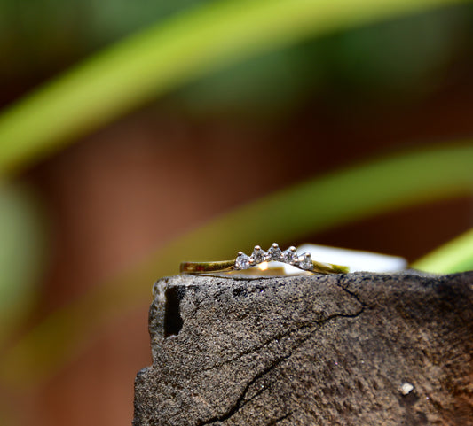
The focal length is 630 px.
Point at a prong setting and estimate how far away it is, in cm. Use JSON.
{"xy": [274, 257], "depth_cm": 7.2}
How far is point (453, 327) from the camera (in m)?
0.055
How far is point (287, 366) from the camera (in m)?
0.058
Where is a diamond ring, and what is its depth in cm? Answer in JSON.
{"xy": [260, 259], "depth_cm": 7.2}
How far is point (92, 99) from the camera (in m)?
0.081
